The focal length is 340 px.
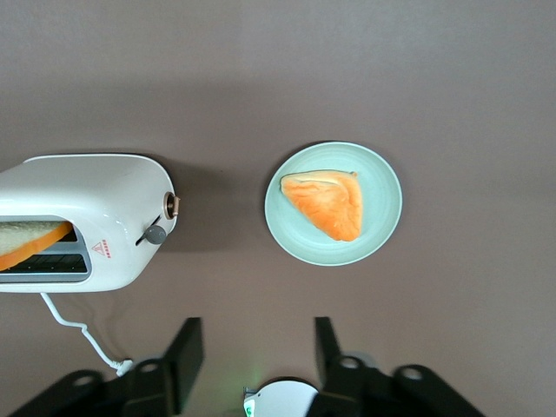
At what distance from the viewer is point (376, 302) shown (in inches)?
23.46

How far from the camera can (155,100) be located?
18.06 inches

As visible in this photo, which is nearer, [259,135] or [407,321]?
[259,135]

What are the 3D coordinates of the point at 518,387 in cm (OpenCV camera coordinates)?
(48.5, 36.6, 68.0)

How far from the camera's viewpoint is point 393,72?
17.21 inches

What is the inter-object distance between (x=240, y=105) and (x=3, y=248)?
313mm

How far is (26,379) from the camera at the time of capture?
70.0cm

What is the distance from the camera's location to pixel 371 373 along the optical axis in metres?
0.107

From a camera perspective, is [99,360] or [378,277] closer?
[378,277]

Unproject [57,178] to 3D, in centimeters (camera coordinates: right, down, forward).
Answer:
(-27.1, -3.7, 40.2)

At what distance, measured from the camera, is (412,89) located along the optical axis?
44.5 centimetres

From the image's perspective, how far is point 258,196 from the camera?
516 millimetres

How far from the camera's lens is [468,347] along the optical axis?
2.087 feet

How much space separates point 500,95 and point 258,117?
329 millimetres

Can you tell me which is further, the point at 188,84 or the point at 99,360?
the point at 99,360

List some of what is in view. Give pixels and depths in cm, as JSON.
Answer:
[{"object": "triangular pastry", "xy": [328, 201], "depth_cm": 46.6}, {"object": "small brownish knob", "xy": [173, 206], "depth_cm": 48.1}]

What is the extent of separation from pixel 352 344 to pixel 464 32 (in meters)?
0.539

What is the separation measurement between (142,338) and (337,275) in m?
0.398
